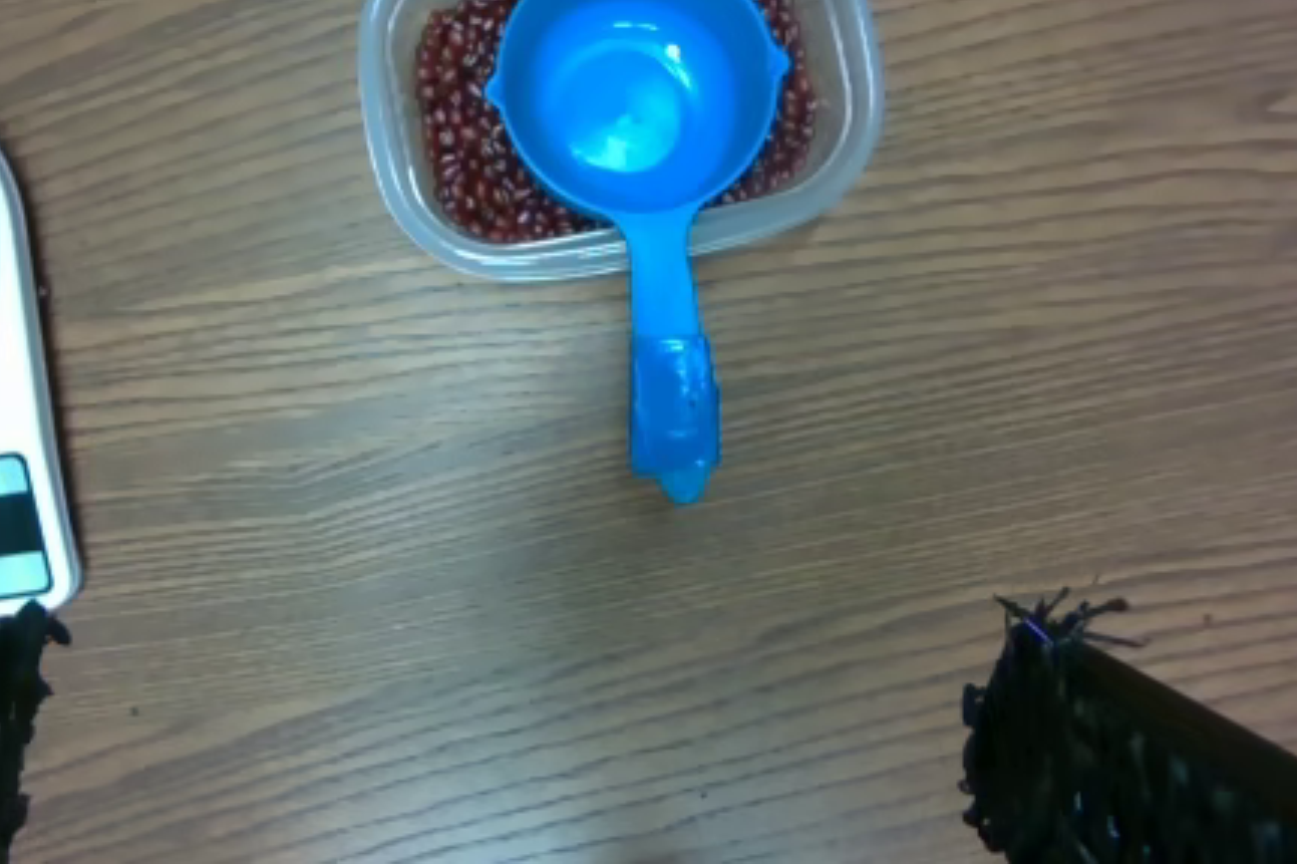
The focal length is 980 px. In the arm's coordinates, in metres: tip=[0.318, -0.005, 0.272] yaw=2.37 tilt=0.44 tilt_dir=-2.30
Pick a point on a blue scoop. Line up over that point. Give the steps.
Blue scoop: pixel (639, 61)
Going straight down, the gripper lands at: (541, 420)
Error right in the image ≈ 0.034 m
Error up in the image ≈ 0.128 m
Image right, in the arm's axes = (cos(yaw), sin(yaw)) = (cos(2.37), sin(2.37)) = (-0.717, 0.697)
Image up, in the arm's axes = (-sin(yaw), cos(yaw)) = (-0.697, -0.717)
Move = error right · image right + error up · image up = 0.034 · (-0.717, 0.697) + 0.128 · (-0.697, -0.717) = (-0.114, -0.068) m
Goal = tip + move = (0.318, -0.005) + (-0.114, -0.068) = (0.204, -0.073) m
Length of the move = √((-0.114)² + (-0.068)²) = 0.133 m
Lined up before moving (within 0.02 m)? 0.133 ≥ 0.02, so no
